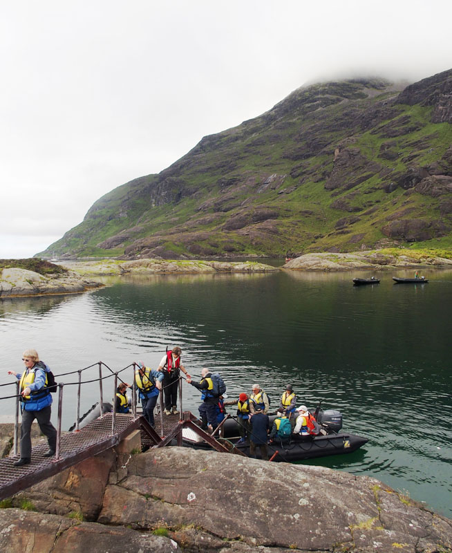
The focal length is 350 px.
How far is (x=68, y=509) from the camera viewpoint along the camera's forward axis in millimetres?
10398

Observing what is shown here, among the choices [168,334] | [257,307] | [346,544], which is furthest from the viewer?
[257,307]

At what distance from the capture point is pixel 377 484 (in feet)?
38.9

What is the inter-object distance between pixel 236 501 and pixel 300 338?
32.9m

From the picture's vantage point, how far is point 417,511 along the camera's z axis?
10.7 meters

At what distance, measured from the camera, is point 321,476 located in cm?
1166

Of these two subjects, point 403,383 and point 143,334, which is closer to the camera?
point 403,383

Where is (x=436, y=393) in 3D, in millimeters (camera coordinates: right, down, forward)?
(15582, 8674, 25672)

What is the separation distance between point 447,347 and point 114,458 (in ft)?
123

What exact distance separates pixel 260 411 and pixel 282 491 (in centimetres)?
545

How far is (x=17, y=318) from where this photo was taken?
58125 millimetres

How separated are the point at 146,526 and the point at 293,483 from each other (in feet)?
14.7

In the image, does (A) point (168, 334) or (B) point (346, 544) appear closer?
(B) point (346, 544)

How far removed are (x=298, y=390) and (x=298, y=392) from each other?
567 mm

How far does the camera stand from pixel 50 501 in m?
10.6

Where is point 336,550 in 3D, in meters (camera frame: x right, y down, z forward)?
(2.92, 7.27, 9.20)

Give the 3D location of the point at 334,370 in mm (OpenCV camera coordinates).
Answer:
(9767, 8403, 31109)

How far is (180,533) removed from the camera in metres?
9.72

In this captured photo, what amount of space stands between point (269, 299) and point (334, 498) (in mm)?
61102

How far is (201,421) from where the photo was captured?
17000 mm

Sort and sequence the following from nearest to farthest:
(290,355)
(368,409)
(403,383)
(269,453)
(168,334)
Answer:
(269,453) < (368,409) < (403,383) < (290,355) < (168,334)

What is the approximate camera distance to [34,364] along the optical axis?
9477 mm

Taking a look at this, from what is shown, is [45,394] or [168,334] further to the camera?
[168,334]
